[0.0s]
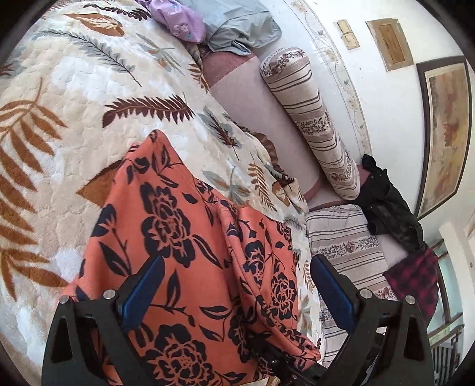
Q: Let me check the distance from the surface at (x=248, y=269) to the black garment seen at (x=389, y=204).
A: 861 millimetres
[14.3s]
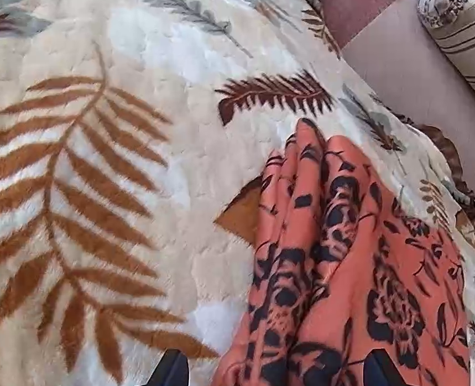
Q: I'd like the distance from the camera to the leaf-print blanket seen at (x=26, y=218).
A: 119 millimetres
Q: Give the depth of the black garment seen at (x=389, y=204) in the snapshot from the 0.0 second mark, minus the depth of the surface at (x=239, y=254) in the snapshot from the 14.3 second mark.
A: 459 millimetres
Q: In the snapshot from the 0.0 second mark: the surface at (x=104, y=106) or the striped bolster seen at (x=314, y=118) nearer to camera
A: the surface at (x=104, y=106)
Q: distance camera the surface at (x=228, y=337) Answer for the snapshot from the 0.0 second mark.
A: 148 millimetres
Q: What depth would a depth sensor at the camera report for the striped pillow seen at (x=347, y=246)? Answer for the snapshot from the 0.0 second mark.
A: 684 millimetres
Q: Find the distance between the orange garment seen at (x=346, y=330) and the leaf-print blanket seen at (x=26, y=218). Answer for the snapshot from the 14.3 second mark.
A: 143 millimetres
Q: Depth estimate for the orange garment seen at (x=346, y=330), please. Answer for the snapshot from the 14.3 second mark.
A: 132 millimetres
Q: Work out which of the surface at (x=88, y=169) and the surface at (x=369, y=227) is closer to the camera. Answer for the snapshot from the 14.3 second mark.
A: the surface at (x=88, y=169)
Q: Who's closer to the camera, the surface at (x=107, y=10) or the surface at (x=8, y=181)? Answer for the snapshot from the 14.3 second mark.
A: the surface at (x=8, y=181)
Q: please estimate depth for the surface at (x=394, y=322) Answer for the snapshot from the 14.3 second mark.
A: 169 millimetres
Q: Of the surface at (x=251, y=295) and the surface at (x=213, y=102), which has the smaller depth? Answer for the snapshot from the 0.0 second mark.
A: the surface at (x=251, y=295)
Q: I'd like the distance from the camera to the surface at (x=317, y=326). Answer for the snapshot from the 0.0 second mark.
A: 458 millimetres
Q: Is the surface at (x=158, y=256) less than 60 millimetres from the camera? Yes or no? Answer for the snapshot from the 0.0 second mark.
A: no
